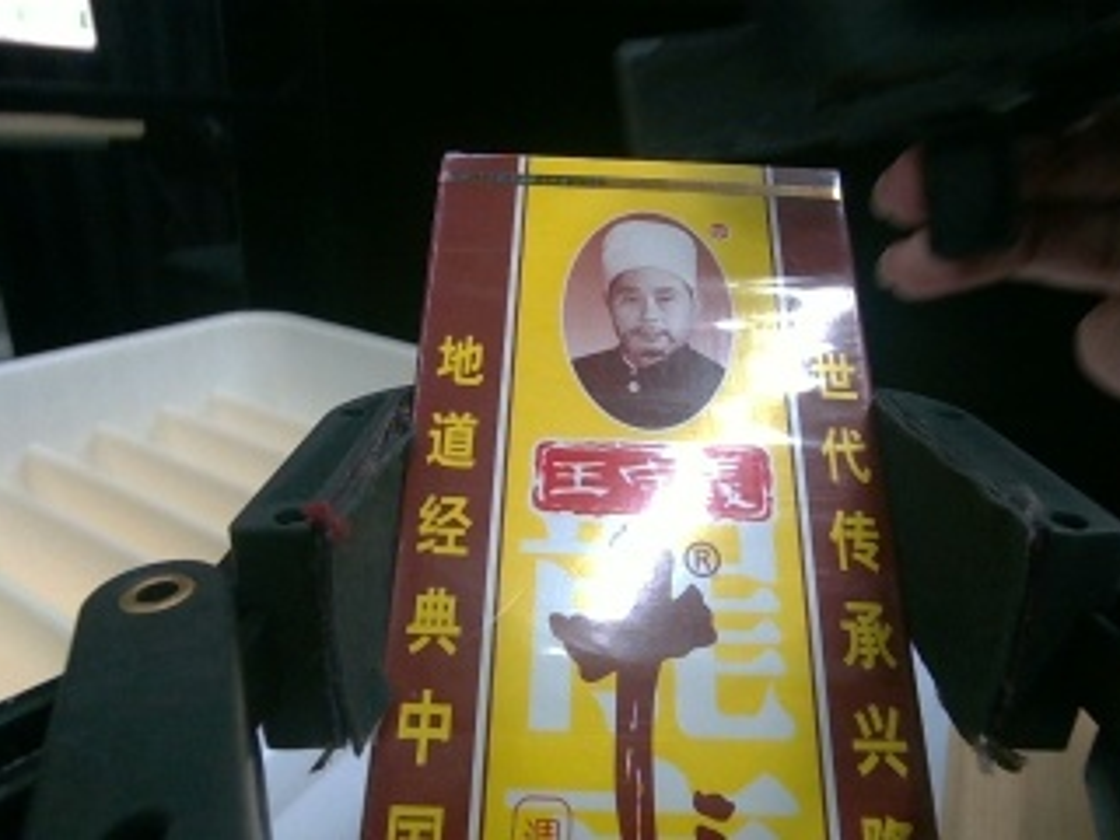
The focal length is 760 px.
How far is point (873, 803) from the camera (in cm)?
7.0
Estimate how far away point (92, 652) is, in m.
0.056
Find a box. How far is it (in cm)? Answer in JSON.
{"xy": [649, 663], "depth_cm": 7.3}
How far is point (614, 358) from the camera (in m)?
0.087
